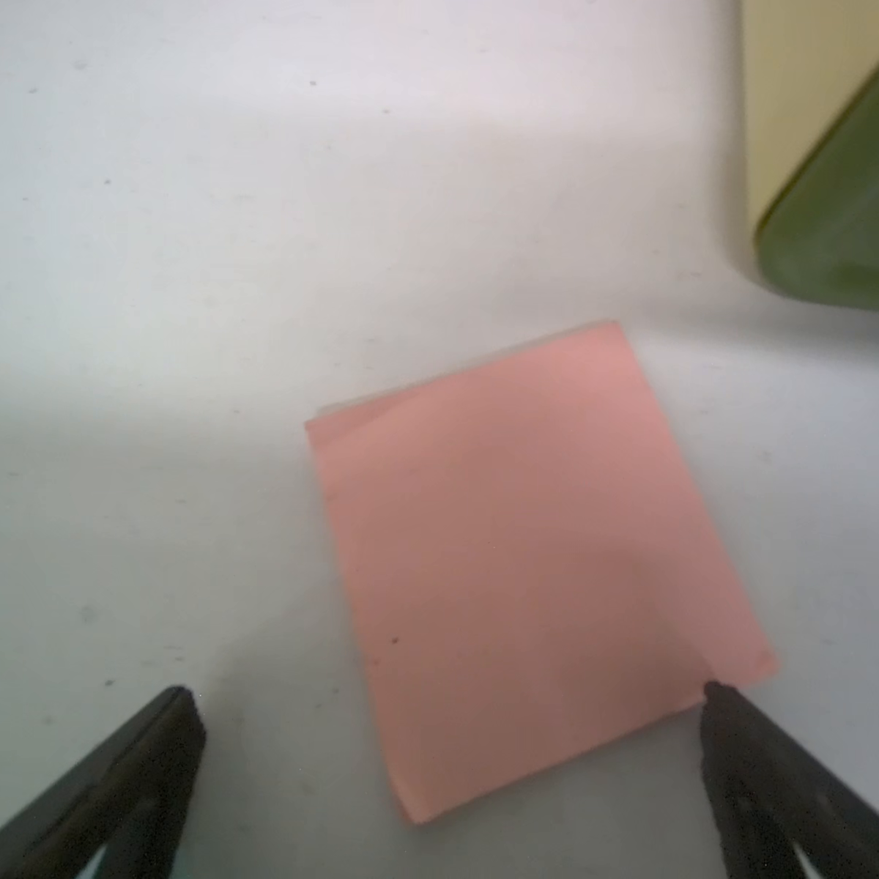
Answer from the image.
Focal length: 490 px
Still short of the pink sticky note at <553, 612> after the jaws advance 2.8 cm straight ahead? No
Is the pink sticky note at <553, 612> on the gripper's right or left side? Right
